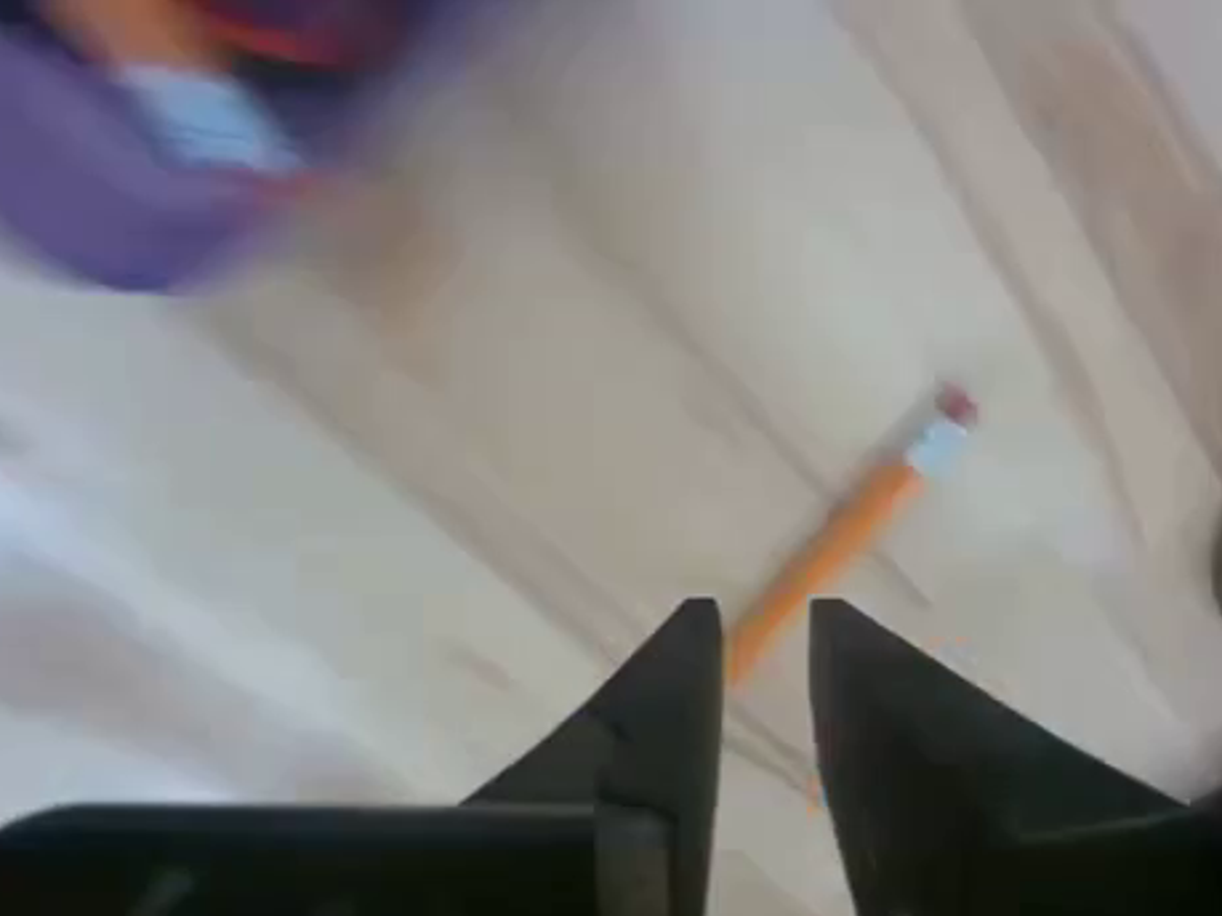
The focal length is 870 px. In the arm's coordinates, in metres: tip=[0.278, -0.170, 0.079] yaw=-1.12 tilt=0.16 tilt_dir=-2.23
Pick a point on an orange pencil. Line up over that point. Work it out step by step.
Orange pencil: at (887, 488)
Spot straight below the gripper: (705, 365)
Gap right in the image ≈ 0.044 m
Gap up in the image ≈ -0.033 m
Image right, in the arm's axes = (cos(yaw), sin(yaw)) = (cos(-1.12), sin(-1.12)) = (0.436, -0.900)
Image up, in the arm's axes = (-sin(yaw), cos(yaw)) = (0.900, 0.436)
Move = gap right × image right + gap up × image up = 0.044 × (0.436, -0.900) + (-0.033) × (0.900, 0.436) = (-0.011, -0.054) m
Goal = tip + move = (0.278, -0.170) + (-0.011, -0.054) = (0.267, -0.224) m
Distance to move = √((-0.011)² + (-0.054)²) = 0.055 m
Lined up to begin with (within 0.02 m)? 0.055 ≥ 0.02, so no
